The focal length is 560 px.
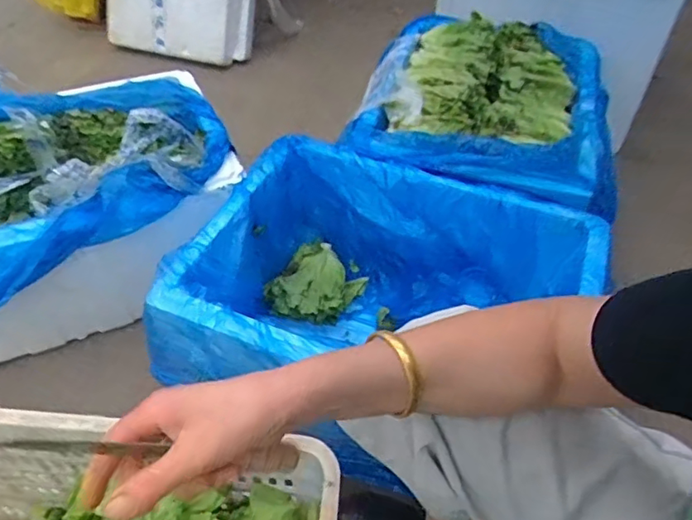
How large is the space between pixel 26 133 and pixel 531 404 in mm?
1032

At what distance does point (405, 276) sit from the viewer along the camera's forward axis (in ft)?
3.593

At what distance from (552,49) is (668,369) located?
1052 mm

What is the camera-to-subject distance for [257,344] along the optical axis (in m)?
0.753

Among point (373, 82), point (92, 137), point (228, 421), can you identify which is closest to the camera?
point (228, 421)

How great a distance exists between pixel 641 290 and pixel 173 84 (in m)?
1.095

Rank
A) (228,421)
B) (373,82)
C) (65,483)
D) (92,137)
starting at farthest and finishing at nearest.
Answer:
(373,82), (92,137), (65,483), (228,421)

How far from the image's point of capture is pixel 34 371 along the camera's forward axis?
109.0cm

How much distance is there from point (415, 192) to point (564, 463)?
2.021 feet

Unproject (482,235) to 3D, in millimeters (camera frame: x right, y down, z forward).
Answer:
(247, -44, 1015)

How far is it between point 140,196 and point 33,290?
263mm

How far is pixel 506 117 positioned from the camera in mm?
1097

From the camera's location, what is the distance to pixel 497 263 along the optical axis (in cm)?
102.7

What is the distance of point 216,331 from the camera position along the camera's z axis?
0.773m

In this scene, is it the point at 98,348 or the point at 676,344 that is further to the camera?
the point at 98,348

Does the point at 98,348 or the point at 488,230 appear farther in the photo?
the point at 98,348

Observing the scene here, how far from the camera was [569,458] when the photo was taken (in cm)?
47.3

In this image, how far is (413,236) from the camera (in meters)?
1.058

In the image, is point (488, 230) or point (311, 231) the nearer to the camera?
point (488, 230)

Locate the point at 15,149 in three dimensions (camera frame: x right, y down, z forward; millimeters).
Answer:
(-618, -206, 1043)

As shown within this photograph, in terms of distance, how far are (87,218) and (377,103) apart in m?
0.596

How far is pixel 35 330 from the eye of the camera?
1.048 meters

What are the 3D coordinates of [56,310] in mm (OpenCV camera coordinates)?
(-535, 93, 1033)
